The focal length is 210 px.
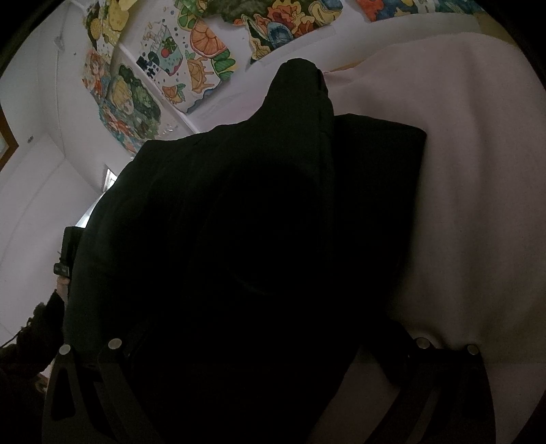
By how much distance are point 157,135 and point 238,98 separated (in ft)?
1.318

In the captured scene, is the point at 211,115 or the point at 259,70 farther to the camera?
the point at 211,115

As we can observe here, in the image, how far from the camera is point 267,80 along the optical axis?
34.8 centimetres

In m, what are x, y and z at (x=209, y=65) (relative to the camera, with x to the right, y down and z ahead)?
(-0.142, -0.388, 0.347)

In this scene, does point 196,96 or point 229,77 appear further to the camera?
point 196,96

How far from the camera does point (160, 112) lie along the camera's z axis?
0.517 metres

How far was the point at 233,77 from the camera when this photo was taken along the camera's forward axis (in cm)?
36.2

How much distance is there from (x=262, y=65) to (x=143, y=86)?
419 mm

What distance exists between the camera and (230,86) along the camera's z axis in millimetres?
386

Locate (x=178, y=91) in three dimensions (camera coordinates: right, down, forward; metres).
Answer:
(-0.248, -0.387, 0.427)

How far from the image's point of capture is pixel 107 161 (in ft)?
3.225

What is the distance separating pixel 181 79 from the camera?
1.288ft

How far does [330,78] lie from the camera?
0.744ft

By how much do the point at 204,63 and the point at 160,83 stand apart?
176 mm

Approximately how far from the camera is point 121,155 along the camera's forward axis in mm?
854

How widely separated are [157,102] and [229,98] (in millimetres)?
278

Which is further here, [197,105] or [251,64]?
[197,105]

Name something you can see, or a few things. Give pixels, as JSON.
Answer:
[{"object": "sheet", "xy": [478, 170]}]
